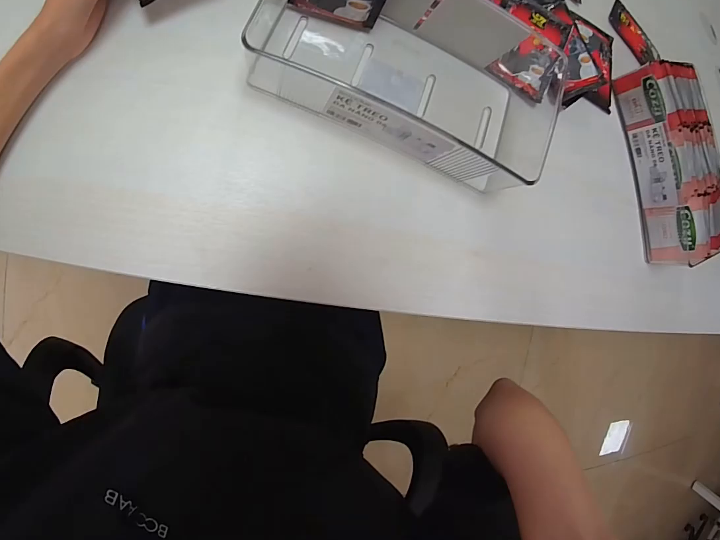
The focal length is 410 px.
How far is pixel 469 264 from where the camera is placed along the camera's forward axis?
319mm

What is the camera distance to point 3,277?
0.791 metres

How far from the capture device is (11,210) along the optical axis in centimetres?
21.7

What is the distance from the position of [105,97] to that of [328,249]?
0.662 feet

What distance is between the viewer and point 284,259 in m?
0.278

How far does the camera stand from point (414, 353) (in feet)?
3.722

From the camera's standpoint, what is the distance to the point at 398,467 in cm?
57.6

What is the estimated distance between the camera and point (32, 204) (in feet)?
0.730

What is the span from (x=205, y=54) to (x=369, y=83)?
0.411 ft

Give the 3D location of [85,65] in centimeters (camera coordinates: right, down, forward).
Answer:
(-20.2, -15.6, 22.7)

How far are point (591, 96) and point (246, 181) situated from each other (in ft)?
1.170

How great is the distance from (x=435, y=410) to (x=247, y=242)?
3.137ft

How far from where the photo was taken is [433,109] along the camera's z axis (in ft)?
0.986

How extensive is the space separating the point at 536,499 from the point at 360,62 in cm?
32.1

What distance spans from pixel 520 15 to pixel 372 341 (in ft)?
1.474

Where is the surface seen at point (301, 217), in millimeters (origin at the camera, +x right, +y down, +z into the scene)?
(-41, -36, 280)

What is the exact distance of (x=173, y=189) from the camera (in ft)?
0.832

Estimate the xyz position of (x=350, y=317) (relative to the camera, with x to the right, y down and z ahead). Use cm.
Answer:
(-1.2, 6.1, 52.5)
